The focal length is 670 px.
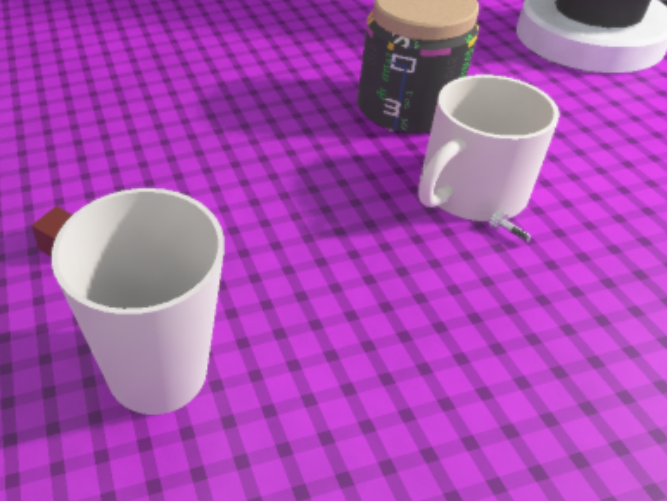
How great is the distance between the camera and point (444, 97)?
52.1cm

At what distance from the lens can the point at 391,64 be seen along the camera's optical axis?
1.820ft

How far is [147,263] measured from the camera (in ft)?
1.292

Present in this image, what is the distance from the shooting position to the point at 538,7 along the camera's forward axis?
27.87 inches

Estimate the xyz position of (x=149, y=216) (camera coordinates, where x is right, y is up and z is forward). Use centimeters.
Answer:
(-10.5, 1.9, 37.2)

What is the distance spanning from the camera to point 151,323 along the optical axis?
314 millimetres

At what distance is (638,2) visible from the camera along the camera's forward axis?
0.670 m

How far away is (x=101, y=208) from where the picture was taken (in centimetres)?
35.5

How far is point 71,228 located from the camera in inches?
13.41
